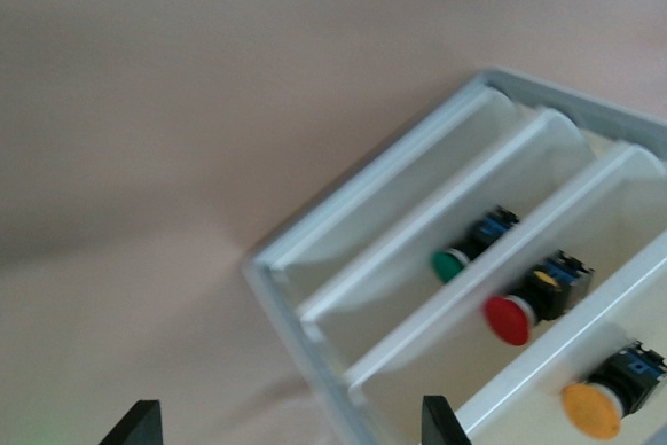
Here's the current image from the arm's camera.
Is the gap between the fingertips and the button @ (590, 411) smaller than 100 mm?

nope

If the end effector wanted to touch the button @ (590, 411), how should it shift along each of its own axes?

188 mm to the right, 62 mm down, 123 mm forward

